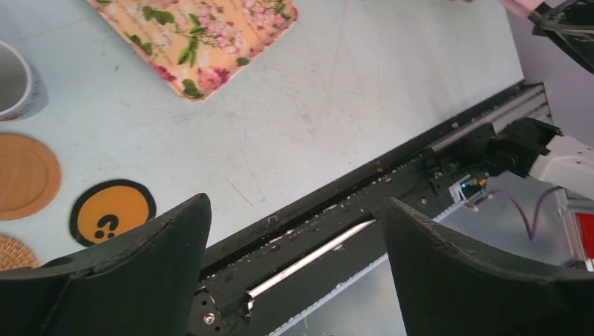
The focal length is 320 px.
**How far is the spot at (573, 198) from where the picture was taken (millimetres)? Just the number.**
744

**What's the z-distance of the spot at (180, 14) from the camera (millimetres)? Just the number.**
397

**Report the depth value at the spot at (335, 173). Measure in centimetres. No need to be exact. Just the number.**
50

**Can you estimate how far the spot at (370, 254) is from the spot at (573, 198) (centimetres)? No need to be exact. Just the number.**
59

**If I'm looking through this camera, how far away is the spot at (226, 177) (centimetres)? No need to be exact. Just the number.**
43

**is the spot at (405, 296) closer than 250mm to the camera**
yes

